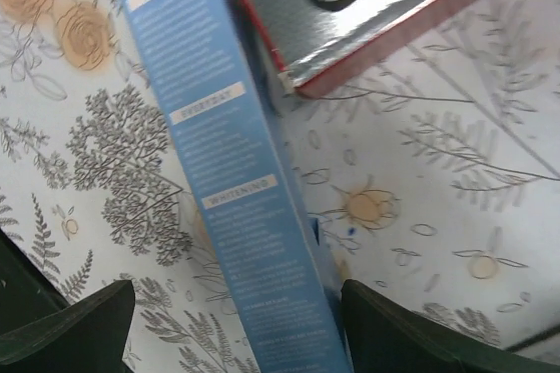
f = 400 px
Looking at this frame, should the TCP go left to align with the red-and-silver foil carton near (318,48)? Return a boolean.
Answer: False
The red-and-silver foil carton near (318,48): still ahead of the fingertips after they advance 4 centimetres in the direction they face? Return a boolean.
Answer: False
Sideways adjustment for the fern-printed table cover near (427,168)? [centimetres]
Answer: right: 7.0
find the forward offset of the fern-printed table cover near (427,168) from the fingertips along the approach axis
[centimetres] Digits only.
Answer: 3.1
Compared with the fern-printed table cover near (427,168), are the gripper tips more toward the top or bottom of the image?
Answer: Bottom
